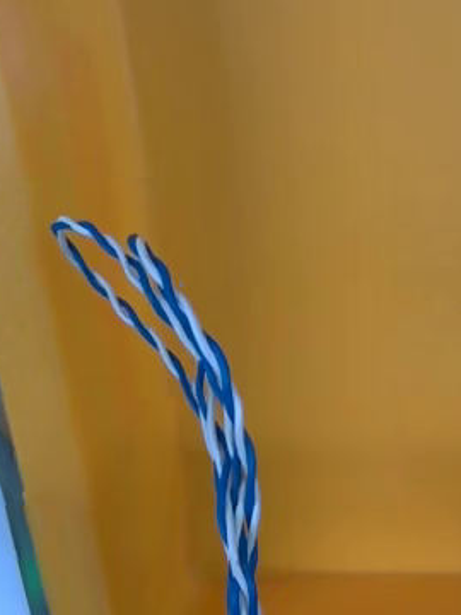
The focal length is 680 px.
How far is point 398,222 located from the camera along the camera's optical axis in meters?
0.188

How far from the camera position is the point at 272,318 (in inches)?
7.91

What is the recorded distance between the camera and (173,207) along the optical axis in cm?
19.7

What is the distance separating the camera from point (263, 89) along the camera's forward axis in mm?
184

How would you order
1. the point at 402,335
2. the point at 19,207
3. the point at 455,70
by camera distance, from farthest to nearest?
the point at 402,335, the point at 455,70, the point at 19,207

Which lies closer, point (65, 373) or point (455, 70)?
point (65, 373)

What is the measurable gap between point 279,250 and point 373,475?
78 millimetres

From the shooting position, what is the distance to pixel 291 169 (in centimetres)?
18.9

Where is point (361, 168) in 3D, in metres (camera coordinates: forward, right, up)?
(0.186, 0.035, 0.037)

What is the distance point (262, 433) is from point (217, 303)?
0.044 meters

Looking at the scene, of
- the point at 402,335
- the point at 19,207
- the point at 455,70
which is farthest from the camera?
the point at 402,335

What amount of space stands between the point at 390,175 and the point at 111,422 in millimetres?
98

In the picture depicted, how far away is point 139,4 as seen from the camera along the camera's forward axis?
184mm

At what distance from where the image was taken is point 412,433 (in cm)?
20.4

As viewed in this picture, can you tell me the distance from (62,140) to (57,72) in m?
0.015

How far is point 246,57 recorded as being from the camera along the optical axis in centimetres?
18.3

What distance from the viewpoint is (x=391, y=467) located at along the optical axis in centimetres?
20.8

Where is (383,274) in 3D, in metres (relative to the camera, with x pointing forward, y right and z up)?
(0.192, 0.043, 0.009)

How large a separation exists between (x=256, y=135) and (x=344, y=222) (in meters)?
0.033

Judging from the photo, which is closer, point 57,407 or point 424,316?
point 57,407

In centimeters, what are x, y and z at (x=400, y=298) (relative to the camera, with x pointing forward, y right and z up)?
(19.3, 4.8, 0.2)

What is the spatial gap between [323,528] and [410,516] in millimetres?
29

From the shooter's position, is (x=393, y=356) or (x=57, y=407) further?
(x=393, y=356)
